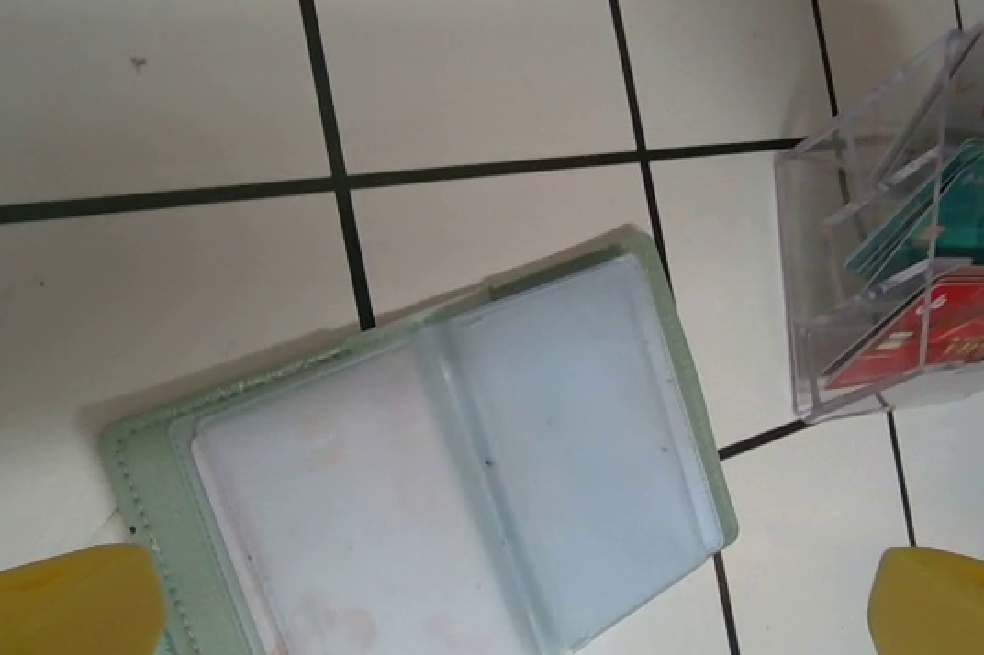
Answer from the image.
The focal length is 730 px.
1. How far must the fingertips go to be at the red credit card?
21.4 centimeters
2. distance from fingertips to the sage-green card holder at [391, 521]?
9.1 centimeters
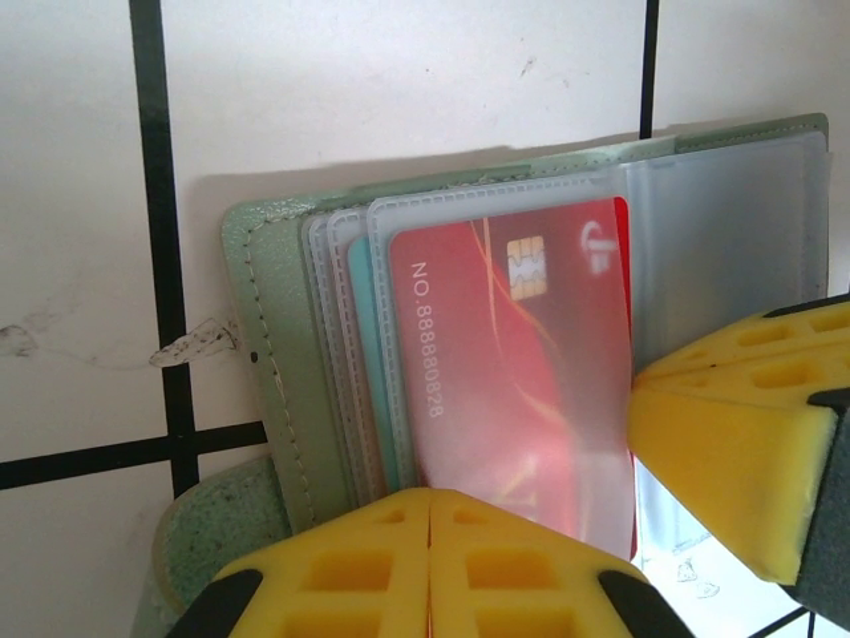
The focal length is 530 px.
3. How far must the fingertips go to be at the red credit card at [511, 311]?
3.9 centimeters
4. distance from fingertips to the sage green card holder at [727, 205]?
10.3 centimeters
